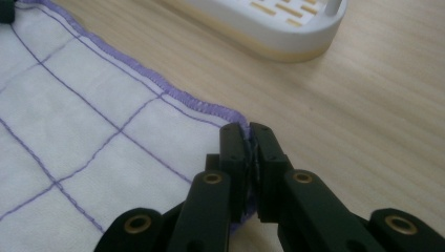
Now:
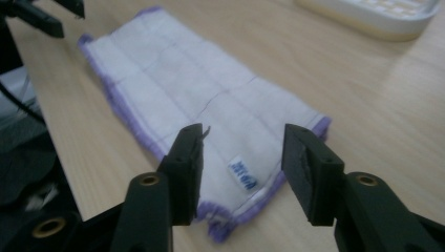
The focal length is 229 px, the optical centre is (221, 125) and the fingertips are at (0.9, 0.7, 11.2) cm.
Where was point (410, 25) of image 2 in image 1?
[307, 40]
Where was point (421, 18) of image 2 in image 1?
[322, 27]
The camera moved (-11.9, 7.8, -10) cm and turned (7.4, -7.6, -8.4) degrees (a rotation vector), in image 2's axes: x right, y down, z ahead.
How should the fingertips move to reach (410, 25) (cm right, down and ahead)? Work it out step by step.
Match in image 1: (307, 40)
Lens distortion: small
With the camera's turn undone = (307, 40) rotated by (-7.4, 7.6, 8.4) degrees = (350, 84)
Parallax in x = 350 - 410 = -60 px
Pixels from centre = 350 - 221 = 129 px
Depth = (focal length * move right - pixels from centre * move ahead) / parallax = (229 * (-11.9) - 129 * (-10)) / (-60) = (-2725.1 - (-1290)) / (-60) = -1435.1 / (-60) = 23.9 cm
Right of the camera: about 19.9 cm
Down from the camera: about -10.6 cm
From the fingertips = (right, down, depth) - fingertips = (19.9, -10.6, 23.9) - (0.9, 0.7, 11.2) = (19.0, -11.3, 12.7) cm
Between the fingers? no
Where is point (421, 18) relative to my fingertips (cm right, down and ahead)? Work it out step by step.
Match in image 1: (322, 27)
Lens distortion: small
With the camera's turn undone = (322, 27) rotated by (-7.4, 7.6, 8.4) degrees = (367, 73)
Parallax in y = 73 - 18 = 55 px
Pixels from centre = 73 - 125 = -52 px
Depth = (focal length * move down - pixels from centre * move ahead) / parallax = (229 * 7.8 - (-52) * (-10)) / 55 = (1786.2 - 520) / 55 = 1266.2 / 55 = 23.0 cm
Right of the camera: about 20.2 cm
Down from the camera: about -10.9 cm
From the fingertips = (right, down, depth) - fingertips = (20.2, -10.9, 23.0) - (0.9, 0.7, 11.2) = (19.3, -11.6, 11.8) cm
Between the fingers? no
